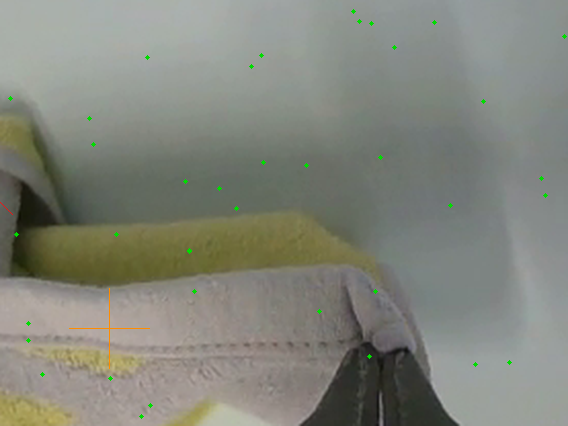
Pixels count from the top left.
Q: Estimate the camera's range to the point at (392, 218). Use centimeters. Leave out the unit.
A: 21.9
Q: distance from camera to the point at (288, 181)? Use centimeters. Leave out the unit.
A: 23.2
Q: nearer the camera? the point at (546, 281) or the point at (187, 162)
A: point at (546, 281)
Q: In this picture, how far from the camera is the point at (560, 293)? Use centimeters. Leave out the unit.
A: 20.0
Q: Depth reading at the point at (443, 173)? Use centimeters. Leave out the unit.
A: 20.7
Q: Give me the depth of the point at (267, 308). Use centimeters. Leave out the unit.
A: 20.5
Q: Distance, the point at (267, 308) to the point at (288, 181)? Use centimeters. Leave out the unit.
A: 4.3
